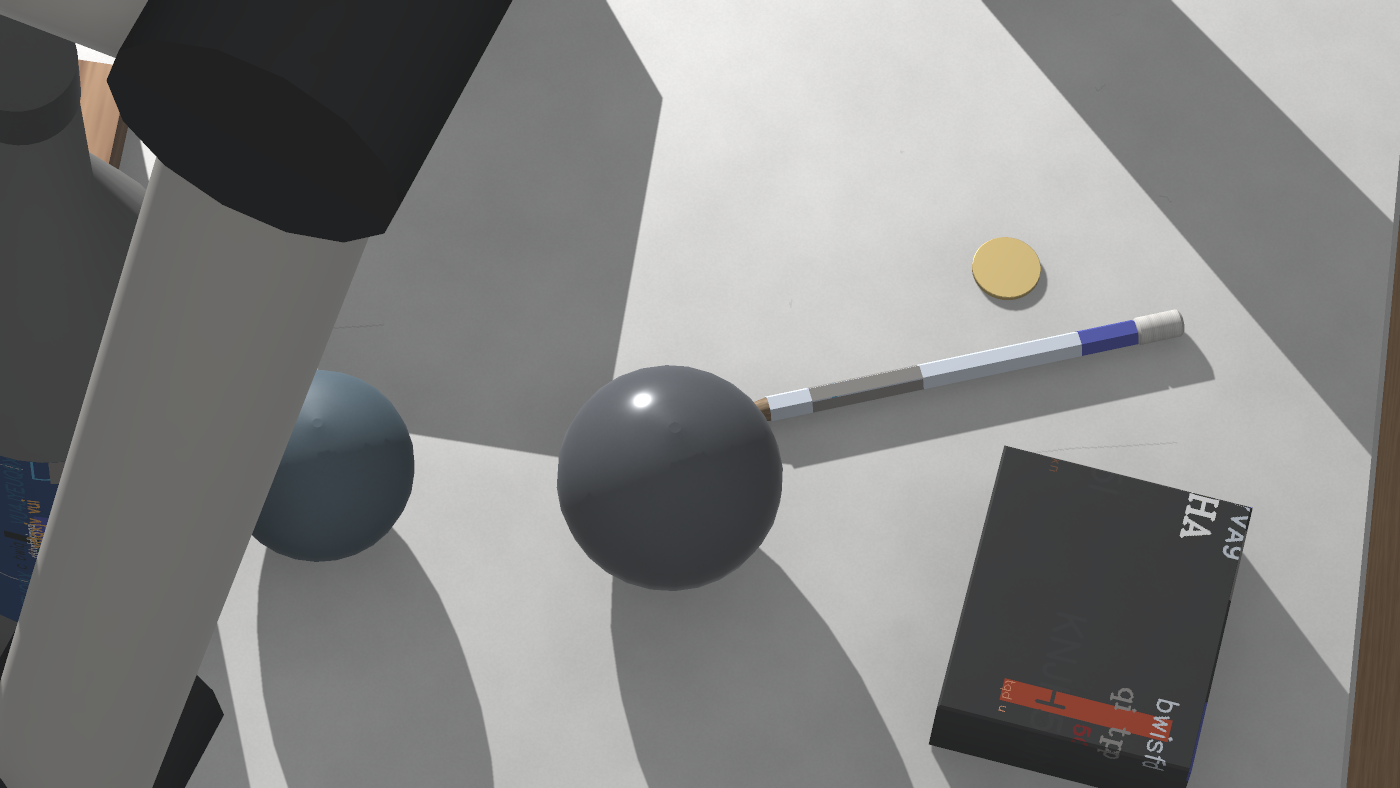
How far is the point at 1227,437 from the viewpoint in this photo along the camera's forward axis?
1.684 m

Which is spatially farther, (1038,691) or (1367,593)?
(1367,593)

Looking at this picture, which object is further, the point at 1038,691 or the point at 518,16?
the point at 518,16

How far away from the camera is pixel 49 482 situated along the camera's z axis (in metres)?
1.504

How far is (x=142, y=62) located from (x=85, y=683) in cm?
34.1

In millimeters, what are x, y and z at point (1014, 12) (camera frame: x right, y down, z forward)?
(99, -121, 1748)

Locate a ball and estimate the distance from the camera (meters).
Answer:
(669, 478), 1.597 meters

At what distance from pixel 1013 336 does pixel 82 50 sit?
30.4cm

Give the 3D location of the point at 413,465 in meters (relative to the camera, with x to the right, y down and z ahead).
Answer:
(-0.084, 0.021, 1.629)

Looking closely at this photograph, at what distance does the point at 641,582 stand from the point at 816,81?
19.7 cm

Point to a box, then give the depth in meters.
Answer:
[1090, 625], 1.621 meters

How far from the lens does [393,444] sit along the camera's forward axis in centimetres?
161.7

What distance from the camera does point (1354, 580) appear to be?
1.664m

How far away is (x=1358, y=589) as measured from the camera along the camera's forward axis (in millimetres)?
1663

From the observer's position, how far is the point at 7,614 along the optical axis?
62.60 inches

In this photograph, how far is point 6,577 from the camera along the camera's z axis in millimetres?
1566

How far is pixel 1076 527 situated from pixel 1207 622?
4.8 cm

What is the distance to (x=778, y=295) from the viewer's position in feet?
5.571

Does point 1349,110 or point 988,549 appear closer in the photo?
point 988,549
